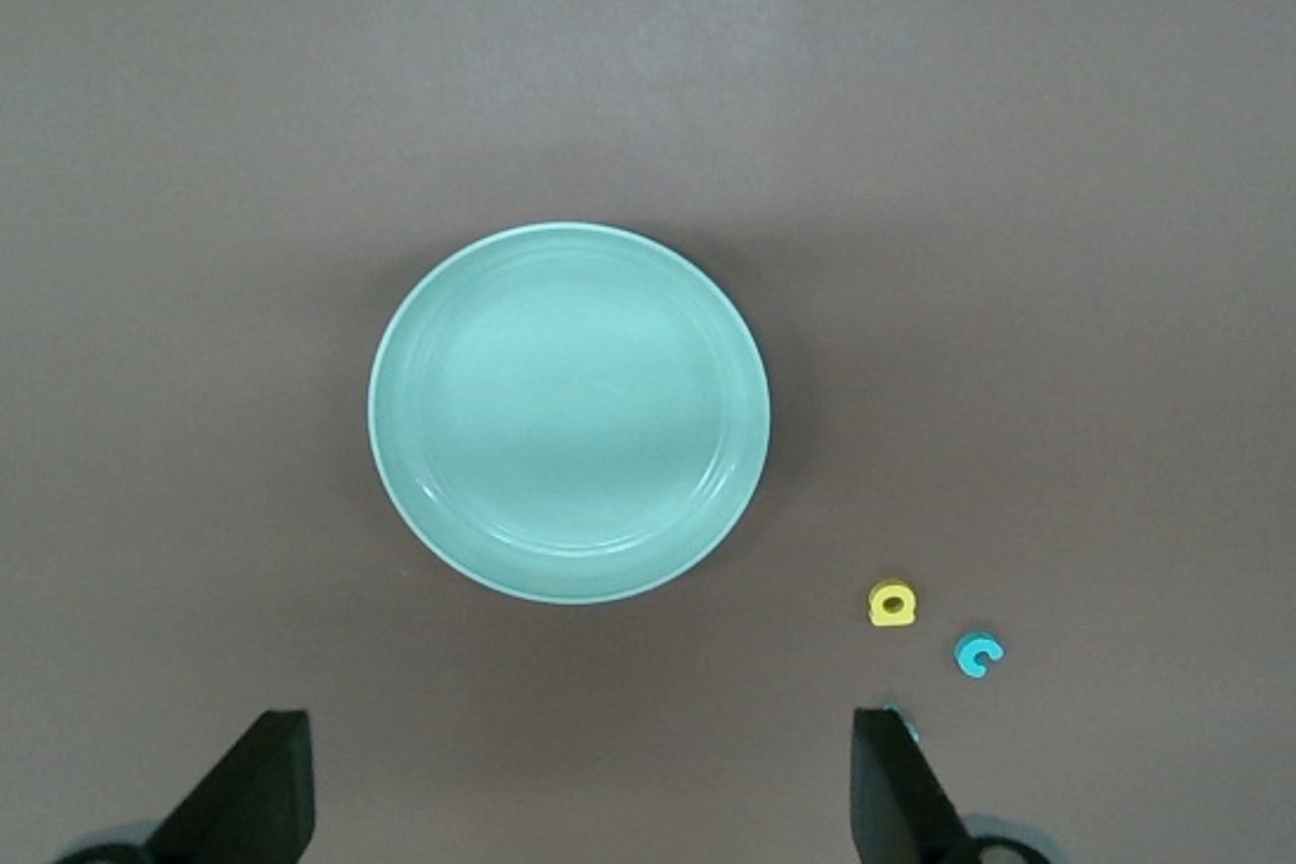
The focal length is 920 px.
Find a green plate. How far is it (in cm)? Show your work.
Position in the image: (570, 414)
Edge pixels: (369, 414), (768, 414)
Size in pixels = 768 − 369 = 399 px
True size ≈ 19.7 cm
Distance from the camera = focal length × true size ÷ size in pixels = 920 × 19.7 ÷ 399 = 45.4 cm
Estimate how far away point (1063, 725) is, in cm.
53.5
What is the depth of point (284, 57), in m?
0.43
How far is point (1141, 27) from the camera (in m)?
0.43
